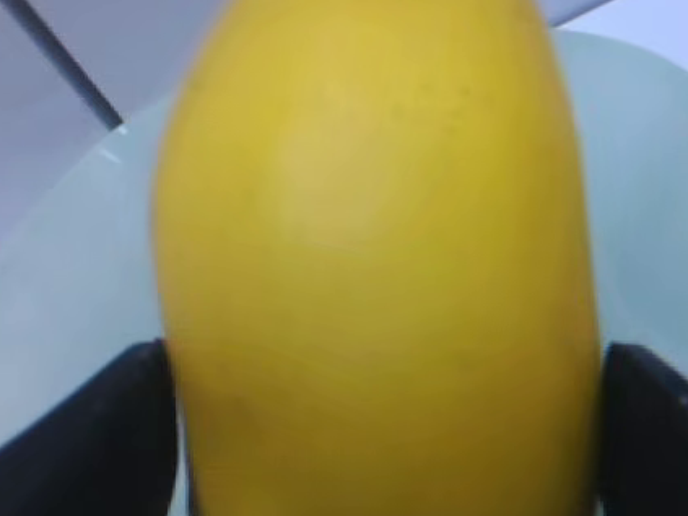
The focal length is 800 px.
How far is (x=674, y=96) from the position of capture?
174mm

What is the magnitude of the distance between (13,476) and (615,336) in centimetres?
15.8

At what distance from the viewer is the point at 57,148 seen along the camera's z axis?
0.21 meters

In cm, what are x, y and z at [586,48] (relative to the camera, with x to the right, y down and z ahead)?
(5.8, -5.0, 18.6)

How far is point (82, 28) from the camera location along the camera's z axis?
0.18 m

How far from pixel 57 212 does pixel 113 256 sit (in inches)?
0.67

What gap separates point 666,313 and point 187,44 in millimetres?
136

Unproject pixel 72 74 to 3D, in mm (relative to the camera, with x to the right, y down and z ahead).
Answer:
(-67, -45, 196)

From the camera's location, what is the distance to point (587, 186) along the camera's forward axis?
0.19 m

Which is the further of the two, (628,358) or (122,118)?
(122,118)

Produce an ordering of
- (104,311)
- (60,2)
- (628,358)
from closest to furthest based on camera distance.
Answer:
(628,358) < (60,2) < (104,311)

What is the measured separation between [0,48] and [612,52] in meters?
0.14

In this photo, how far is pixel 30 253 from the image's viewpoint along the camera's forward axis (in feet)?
0.63

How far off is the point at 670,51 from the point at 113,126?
169 millimetres

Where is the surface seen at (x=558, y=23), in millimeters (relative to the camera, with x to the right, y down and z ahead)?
(72, -78, 260)

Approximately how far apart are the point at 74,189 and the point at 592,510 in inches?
5.67

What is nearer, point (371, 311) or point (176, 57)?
point (371, 311)

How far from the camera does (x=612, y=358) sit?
0.11 meters

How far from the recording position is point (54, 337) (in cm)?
19.4

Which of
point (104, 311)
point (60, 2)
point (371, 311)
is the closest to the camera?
point (371, 311)

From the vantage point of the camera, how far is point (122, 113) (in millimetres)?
212

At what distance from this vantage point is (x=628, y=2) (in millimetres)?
253
